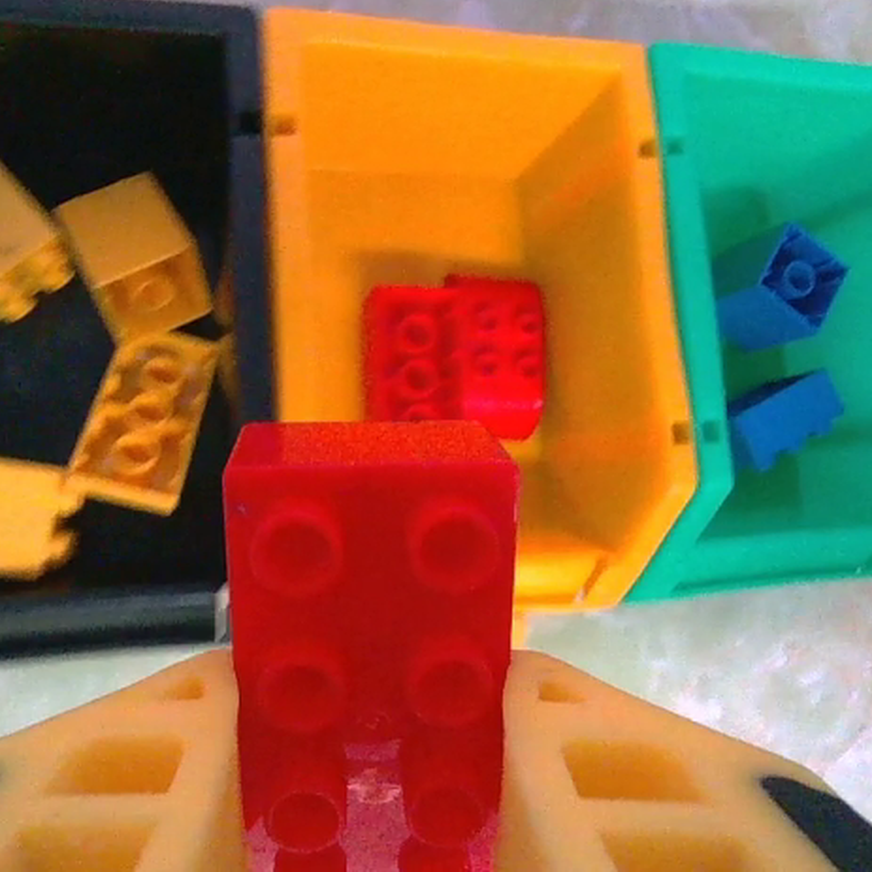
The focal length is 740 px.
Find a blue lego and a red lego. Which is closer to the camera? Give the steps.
Blue lego: pixel (778, 283), depth ≈ 27.8 cm
Red lego: pixel (371, 532), depth ≈ 7.8 cm
Comparison: 7.8 < 27.8
Closer: red lego
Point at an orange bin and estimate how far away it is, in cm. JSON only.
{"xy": [439, 151], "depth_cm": 27.2}
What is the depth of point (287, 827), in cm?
8.3
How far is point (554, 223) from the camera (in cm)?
27.1
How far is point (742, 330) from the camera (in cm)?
29.7
